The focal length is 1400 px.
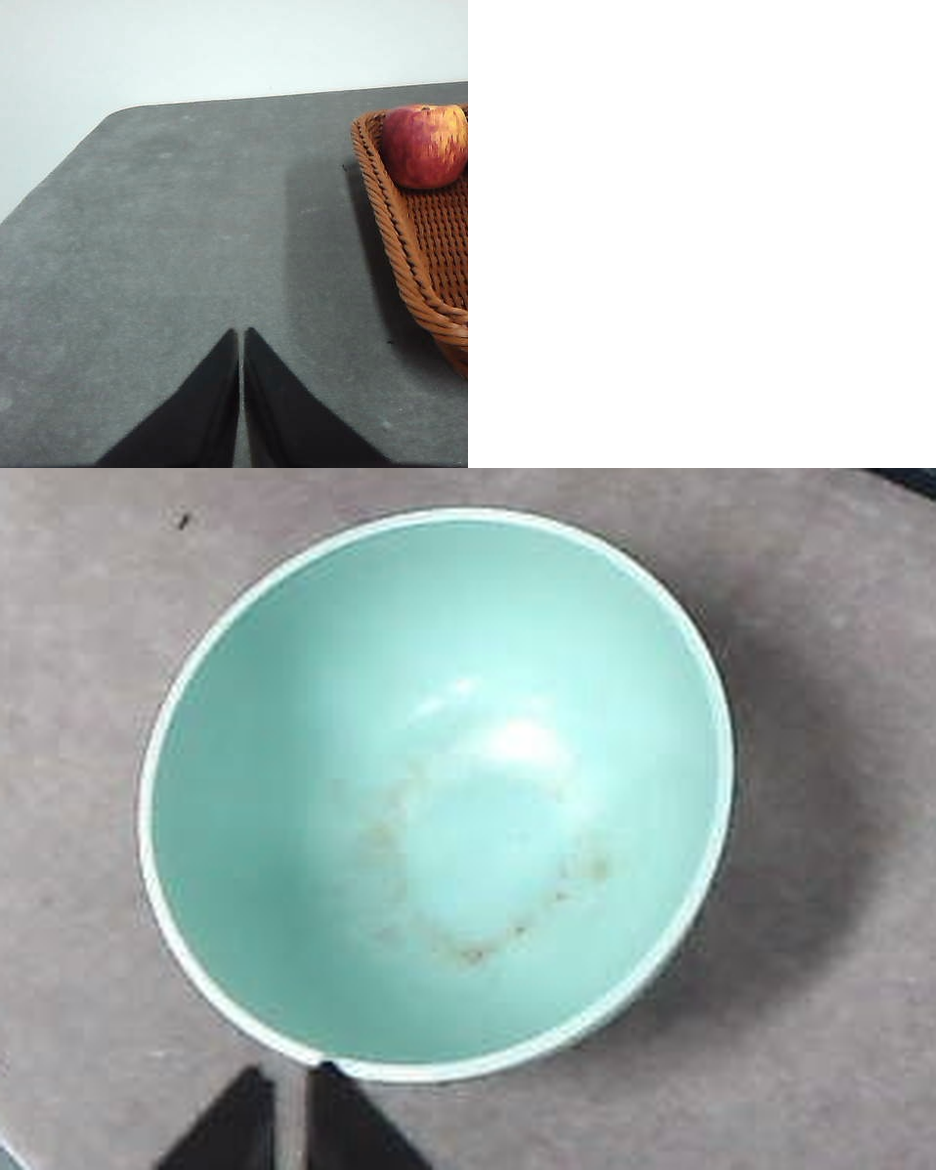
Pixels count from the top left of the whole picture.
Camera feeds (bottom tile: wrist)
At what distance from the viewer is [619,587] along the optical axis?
0.976ft

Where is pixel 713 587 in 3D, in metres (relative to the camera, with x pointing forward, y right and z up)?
(0.335, 0.056, 0.054)

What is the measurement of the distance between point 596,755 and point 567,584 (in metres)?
0.041

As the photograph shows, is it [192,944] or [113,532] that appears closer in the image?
[192,944]

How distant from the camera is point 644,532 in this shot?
0.345 m

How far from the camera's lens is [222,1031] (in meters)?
0.328

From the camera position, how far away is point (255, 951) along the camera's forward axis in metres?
0.297

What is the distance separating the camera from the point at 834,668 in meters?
0.321

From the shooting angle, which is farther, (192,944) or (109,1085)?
(109,1085)

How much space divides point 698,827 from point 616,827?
0.126 feet

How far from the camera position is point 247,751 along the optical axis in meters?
0.315

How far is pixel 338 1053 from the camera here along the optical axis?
0.272m

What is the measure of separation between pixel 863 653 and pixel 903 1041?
8.5 centimetres

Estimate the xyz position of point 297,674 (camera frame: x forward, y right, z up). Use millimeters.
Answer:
(318, -39, 33)

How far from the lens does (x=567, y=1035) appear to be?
0.261 metres

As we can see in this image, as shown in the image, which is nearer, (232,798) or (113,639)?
(232,798)

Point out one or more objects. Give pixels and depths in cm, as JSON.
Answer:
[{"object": "empty bowl", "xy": [436, 792], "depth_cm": 33.4}]

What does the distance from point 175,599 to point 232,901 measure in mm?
110
